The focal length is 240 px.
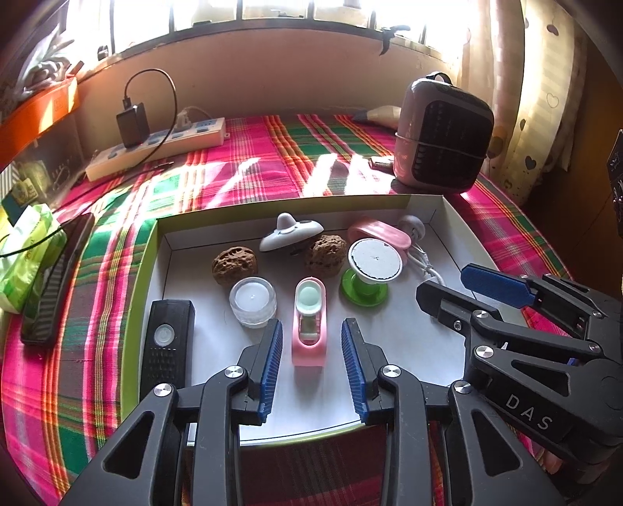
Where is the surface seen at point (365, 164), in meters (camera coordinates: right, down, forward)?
(0.070, -0.130, 0.286)

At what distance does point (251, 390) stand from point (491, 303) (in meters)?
0.176

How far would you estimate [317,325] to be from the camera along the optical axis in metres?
0.123

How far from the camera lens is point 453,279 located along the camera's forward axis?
174mm

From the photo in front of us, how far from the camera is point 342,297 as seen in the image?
0.519 feet

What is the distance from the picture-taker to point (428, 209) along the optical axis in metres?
0.198

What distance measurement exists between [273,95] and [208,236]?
0.398 meters

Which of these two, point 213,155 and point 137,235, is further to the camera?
point 213,155

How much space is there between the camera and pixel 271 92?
39.3 centimetres

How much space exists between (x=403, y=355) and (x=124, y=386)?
157 millimetres

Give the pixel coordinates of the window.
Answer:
(311,7)

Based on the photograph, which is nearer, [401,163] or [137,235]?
[137,235]

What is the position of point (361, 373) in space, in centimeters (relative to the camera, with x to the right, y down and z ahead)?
(1.8, 3.9, 7.8)

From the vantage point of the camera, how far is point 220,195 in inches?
8.69

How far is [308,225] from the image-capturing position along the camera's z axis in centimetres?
15.5

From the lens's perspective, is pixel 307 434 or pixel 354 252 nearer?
pixel 307 434

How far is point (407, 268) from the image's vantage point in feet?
0.582

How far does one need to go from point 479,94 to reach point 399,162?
350 mm
